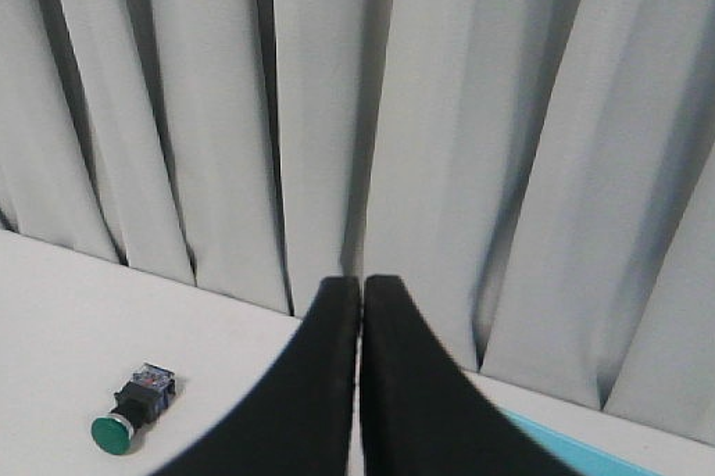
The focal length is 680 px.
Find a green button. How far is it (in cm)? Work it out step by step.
Location: (108, 433)
Opposite edges: (92, 426), (128, 444)
Apparent size = sqrt((128 - 92)**2 + (444 - 426)**2) = 40 px
Real size ~ 3.5 cm
Depth = focal length * real size / apparent size = 680 * 3.5 / 40 = 59.5 cm
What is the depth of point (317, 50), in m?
0.531
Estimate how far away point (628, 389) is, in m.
0.620
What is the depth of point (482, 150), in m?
0.535
